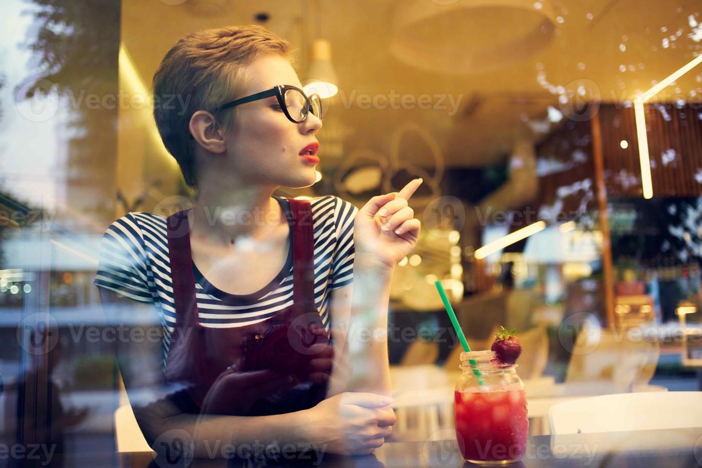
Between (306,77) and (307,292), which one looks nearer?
(307,292)

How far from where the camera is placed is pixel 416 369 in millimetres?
3282

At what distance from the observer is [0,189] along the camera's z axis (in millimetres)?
1205

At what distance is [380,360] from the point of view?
1031 mm

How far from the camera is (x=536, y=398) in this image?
1902mm

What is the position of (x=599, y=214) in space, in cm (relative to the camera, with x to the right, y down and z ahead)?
(136, -10, 317)

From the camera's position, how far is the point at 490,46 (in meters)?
3.14

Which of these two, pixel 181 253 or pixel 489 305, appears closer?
pixel 181 253

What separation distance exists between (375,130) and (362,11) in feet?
5.76

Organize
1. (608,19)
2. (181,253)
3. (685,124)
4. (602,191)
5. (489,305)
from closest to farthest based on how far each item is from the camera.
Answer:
(181,253) → (685,124) → (608,19) → (602,191) → (489,305)

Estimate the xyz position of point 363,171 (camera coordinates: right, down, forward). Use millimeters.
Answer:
(77, -395, 3608)

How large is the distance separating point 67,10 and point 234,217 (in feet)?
2.45

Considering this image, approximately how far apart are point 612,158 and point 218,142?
1.95 m

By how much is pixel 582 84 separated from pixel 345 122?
58.1 inches

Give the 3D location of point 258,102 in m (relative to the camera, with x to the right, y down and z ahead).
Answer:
(-0.17, -0.24, 1.04)

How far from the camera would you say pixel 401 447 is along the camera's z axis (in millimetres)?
921

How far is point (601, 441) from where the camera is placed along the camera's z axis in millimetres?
903

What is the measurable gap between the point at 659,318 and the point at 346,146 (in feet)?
7.01

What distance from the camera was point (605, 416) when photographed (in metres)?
1.13

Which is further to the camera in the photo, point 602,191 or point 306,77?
point 602,191

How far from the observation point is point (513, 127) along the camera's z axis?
4664mm

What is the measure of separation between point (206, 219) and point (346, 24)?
1.77 meters

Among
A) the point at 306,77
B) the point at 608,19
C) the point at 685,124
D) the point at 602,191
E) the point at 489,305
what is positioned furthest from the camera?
the point at 489,305
